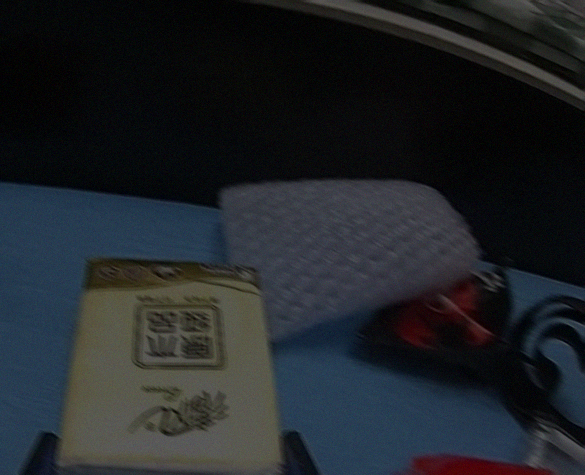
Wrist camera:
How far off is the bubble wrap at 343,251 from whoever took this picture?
16.7cm

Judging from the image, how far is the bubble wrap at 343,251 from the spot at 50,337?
10.2cm

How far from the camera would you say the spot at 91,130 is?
19.8cm

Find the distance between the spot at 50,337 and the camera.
14.9cm

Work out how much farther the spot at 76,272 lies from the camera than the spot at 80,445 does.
8.0cm

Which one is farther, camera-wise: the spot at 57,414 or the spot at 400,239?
The spot at 400,239

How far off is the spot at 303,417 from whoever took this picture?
15.2cm

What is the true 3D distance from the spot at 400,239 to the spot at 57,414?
12.4cm

